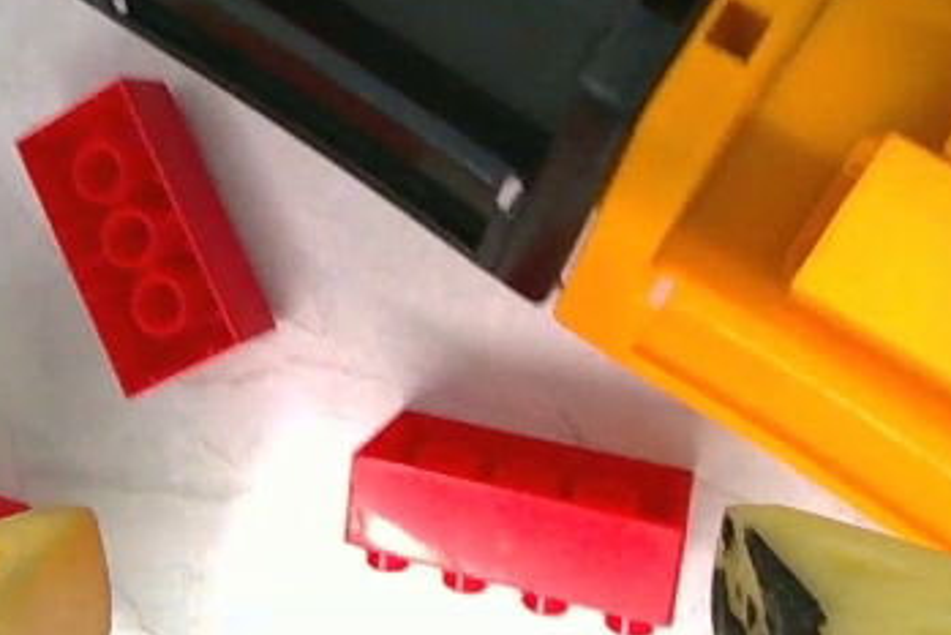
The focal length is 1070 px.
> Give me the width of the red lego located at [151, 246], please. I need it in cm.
3.7 cm
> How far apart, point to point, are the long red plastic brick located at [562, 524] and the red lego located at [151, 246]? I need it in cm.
10.4 cm
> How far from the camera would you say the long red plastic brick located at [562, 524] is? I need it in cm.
19.6 cm
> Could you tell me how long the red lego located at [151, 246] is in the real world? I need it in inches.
2.4 in
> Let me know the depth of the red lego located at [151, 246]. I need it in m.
0.234 m
